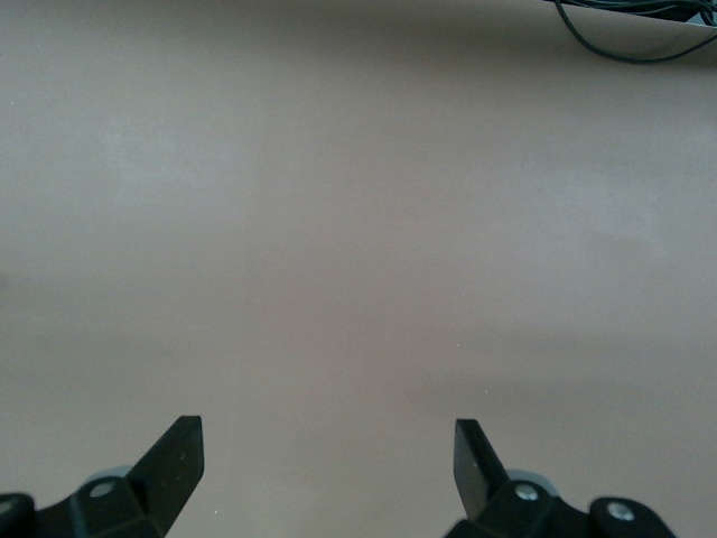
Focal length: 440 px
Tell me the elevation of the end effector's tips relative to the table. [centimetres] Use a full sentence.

To bring its tips level with the table, the hand must descend 43.2 cm.

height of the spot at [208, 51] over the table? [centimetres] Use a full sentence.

Relative to the table, the height of the spot at [208, 51] is 0.0 cm.

